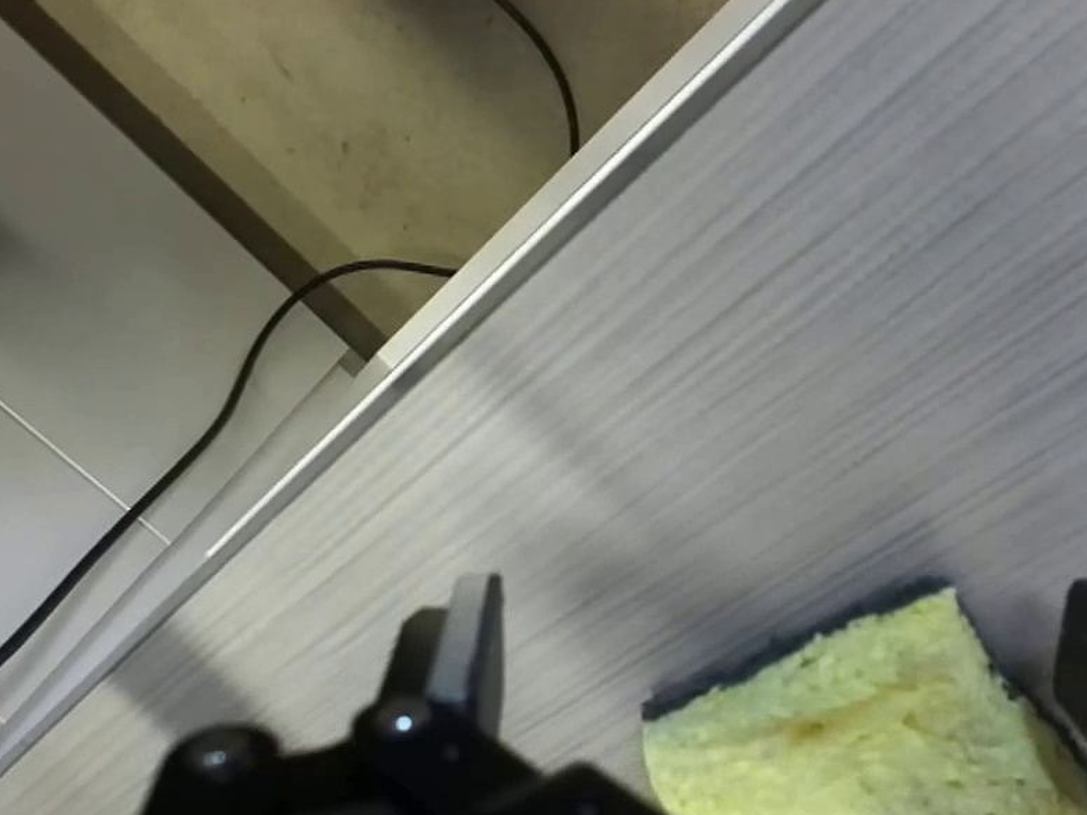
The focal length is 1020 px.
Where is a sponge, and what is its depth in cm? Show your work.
Position in the image: (876, 734)
Endpoints: (642, 749), (1035, 707)
Size in the image = √((1035 - 642)² + (749 - 707)²) = 395 px
Actual size ≈ 6.7 cm
Depth = focal length · actual size / size in the image = 1020 · 6.7 / 395 = 17.3 cm
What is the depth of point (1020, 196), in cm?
13.8
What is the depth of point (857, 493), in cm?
16.6
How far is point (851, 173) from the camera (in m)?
0.140
